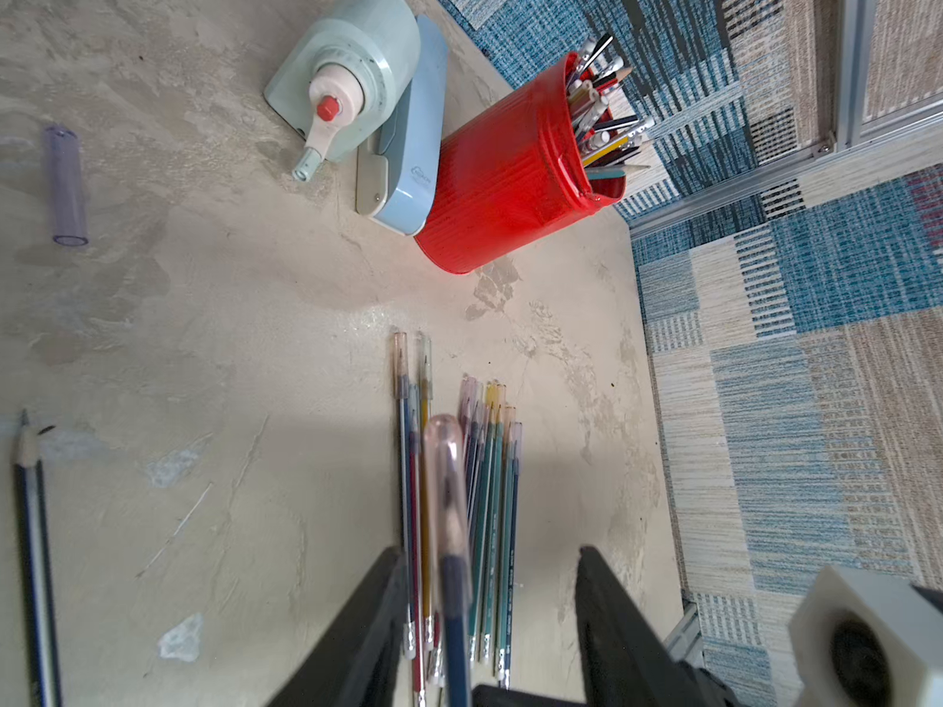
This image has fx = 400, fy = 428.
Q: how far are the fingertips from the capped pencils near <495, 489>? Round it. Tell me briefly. 0.26 m.
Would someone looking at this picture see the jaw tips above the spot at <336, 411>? No.
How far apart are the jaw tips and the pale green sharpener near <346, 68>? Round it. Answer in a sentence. The fingertips are 0.24 m from the pale green sharpener near <346, 68>.
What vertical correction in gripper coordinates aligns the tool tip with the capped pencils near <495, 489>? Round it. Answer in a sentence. The gripper's vertical error to the capped pencils near <495, 489>, expressed in its own frame, is 0.17 m down.
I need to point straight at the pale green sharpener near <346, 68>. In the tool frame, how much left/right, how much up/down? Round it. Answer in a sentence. The in-plane displacement from the gripper axis to the pale green sharpener near <346, 68> amounts to 0.08 m left and 0.12 m up.
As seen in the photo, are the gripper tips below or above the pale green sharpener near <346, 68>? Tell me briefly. In the photo, the gripper tips are below the pale green sharpener near <346, 68>.
